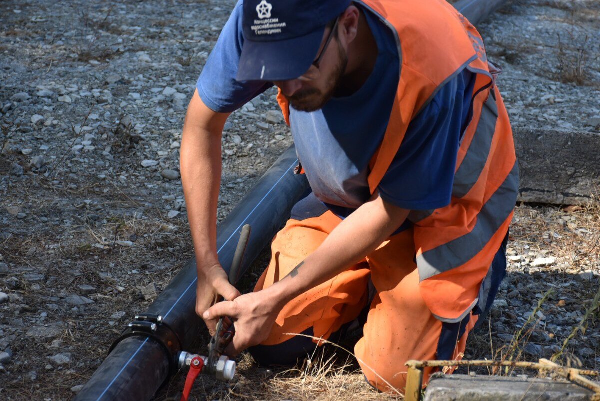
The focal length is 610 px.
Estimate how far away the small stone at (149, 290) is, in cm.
261.9
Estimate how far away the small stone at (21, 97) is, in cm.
399.0
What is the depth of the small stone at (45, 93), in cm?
406.2
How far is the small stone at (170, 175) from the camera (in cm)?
348.4
